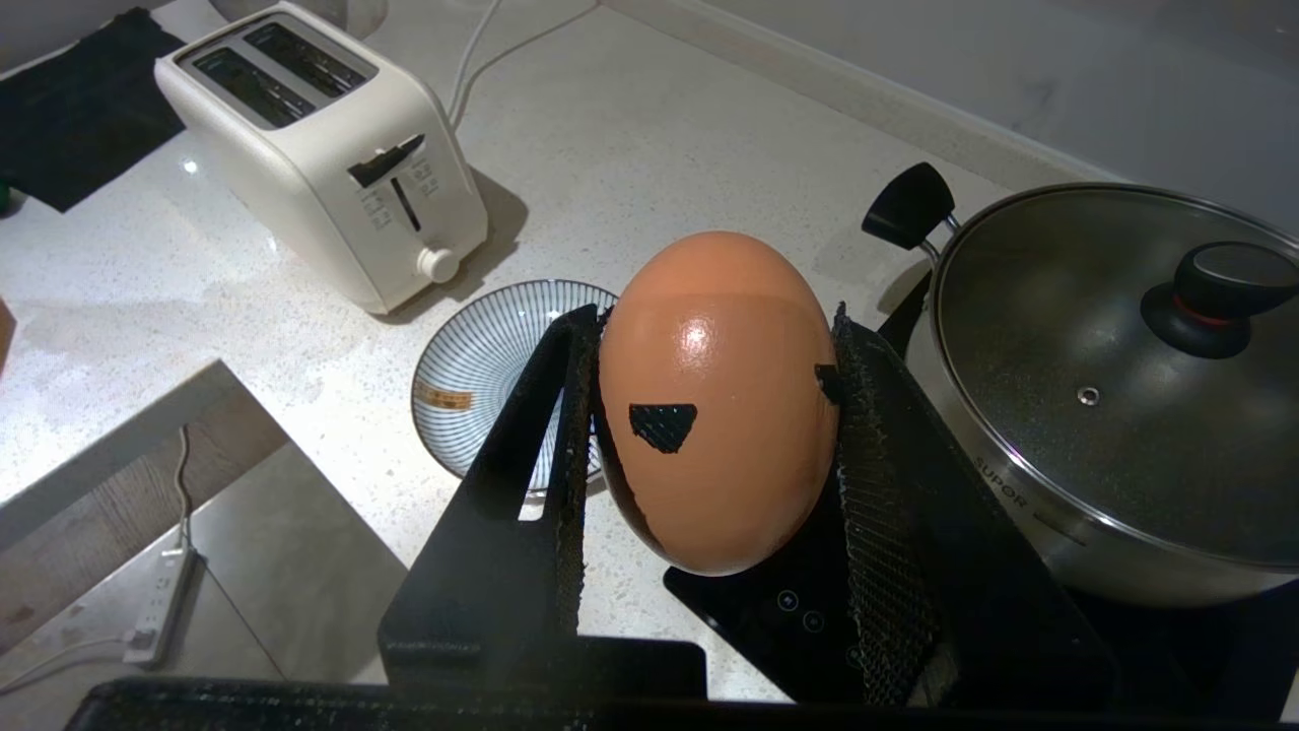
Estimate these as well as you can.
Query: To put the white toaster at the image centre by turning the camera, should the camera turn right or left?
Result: Left.
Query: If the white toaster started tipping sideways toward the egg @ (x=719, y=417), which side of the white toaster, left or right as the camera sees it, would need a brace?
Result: Right.
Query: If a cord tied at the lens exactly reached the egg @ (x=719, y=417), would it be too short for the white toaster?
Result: Yes.
